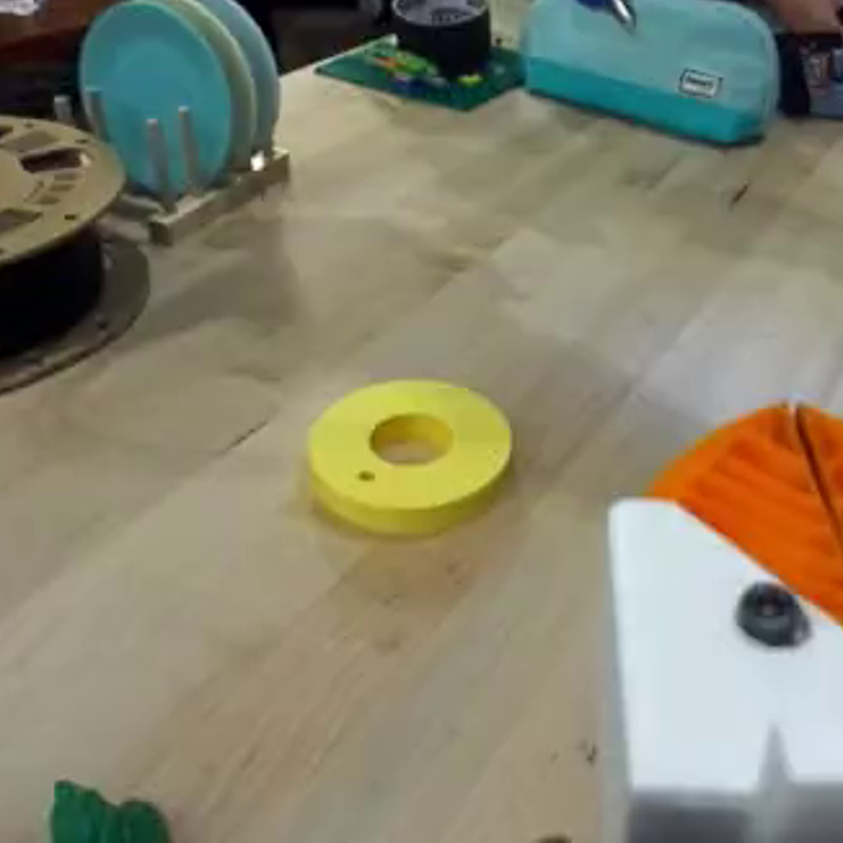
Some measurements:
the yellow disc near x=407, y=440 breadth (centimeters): 8.5
